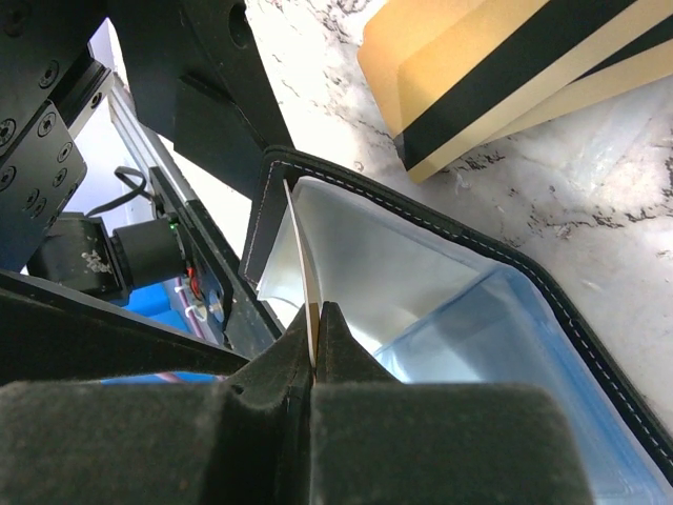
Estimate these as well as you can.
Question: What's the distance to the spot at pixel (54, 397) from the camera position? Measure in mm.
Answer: 33 mm.

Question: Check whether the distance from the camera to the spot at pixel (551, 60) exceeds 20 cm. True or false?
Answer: False.

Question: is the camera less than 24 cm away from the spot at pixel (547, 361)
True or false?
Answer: True.

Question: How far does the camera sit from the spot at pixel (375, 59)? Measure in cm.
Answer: 14.3 cm.

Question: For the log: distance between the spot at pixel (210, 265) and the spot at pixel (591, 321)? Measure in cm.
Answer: 32.0 cm.

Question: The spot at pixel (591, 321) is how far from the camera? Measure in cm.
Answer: 11.3 cm.

